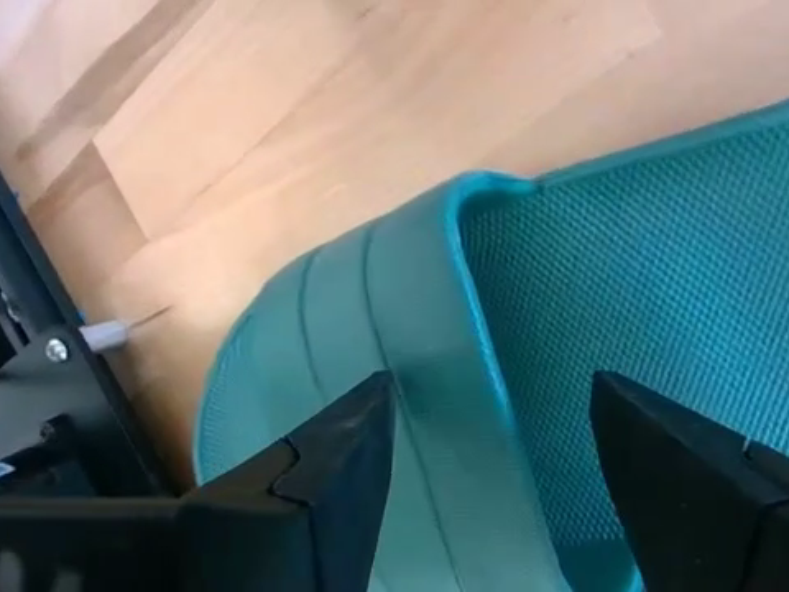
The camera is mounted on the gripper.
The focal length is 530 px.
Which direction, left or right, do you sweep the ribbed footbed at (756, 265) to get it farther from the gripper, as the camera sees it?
Right
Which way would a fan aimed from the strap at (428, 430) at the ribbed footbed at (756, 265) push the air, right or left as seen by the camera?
Right
